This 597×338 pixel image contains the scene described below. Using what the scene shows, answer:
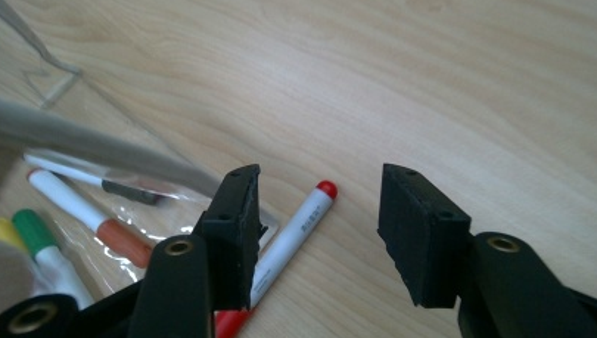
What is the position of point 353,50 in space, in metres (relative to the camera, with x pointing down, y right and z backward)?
(-0.093, 0.043, -0.254)

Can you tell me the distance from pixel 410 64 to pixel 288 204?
14.0cm

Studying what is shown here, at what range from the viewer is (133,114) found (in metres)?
0.27

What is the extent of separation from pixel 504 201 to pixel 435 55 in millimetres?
116

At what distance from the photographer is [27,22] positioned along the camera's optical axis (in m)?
0.33

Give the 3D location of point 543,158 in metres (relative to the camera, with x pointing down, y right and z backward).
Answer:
(-0.007, 0.155, -0.205)

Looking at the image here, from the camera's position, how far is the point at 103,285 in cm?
21.9

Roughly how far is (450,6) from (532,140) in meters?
0.12

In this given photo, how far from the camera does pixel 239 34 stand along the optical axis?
0.28 m

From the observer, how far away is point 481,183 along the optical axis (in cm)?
20.5

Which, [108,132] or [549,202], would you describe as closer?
[549,202]

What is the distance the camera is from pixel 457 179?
20.8 centimetres

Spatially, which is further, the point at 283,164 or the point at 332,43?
the point at 332,43

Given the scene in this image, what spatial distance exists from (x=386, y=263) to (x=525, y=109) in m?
0.14

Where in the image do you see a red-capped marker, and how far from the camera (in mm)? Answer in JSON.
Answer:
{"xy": [295, 235], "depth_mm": 198}

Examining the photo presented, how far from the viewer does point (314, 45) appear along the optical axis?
10.28 inches

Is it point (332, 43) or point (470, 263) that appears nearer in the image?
point (470, 263)

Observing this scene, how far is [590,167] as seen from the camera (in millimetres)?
199
